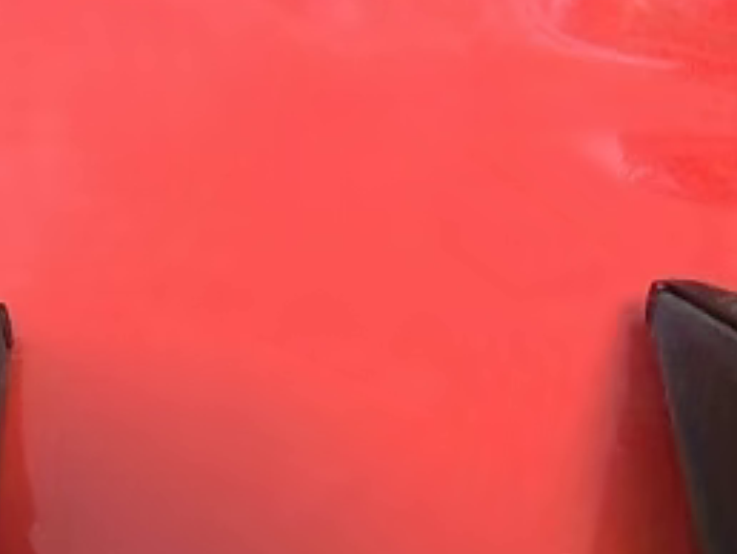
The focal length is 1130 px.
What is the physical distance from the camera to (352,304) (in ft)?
0.410

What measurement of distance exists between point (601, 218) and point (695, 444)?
0.109 feet

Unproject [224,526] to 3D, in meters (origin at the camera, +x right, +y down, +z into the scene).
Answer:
(-0.014, 0.025, 0.110)

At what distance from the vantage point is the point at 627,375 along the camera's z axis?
0.125 metres

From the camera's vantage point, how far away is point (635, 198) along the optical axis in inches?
5.41

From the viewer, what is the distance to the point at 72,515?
0.108 meters

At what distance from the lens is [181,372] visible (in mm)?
118

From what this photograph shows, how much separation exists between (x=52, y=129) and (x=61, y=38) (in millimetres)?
15

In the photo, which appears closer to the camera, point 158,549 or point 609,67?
point 158,549

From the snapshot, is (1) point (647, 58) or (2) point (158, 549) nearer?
(2) point (158, 549)

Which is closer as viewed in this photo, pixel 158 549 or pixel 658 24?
pixel 158 549

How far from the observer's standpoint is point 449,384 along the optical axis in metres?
0.121

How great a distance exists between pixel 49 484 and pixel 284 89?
5.8 centimetres

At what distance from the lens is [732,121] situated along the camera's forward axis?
146 millimetres

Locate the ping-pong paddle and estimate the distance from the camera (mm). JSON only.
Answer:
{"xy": [252, 92], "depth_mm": 140}

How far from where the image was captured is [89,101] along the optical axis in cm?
13.6

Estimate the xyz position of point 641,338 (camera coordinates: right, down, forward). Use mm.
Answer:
(30, 7, 128)

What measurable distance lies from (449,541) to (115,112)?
2.53 inches
